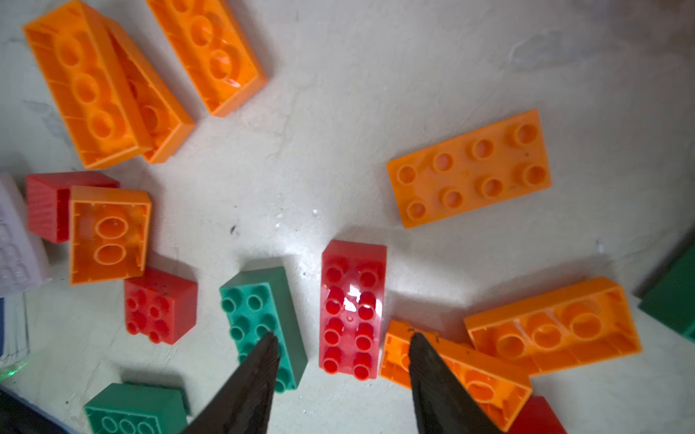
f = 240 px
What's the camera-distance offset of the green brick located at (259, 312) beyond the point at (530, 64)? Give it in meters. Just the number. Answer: 0.03
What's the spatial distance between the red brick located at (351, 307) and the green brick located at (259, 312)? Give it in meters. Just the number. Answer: 0.05
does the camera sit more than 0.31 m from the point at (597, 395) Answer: No.
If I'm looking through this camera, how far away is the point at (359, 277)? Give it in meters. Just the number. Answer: 0.12
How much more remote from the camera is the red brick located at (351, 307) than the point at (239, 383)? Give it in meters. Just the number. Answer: 0.06
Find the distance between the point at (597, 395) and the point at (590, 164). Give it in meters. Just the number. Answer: 0.11
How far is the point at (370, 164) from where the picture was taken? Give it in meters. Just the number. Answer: 0.13
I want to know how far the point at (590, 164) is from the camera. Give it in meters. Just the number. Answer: 0.11
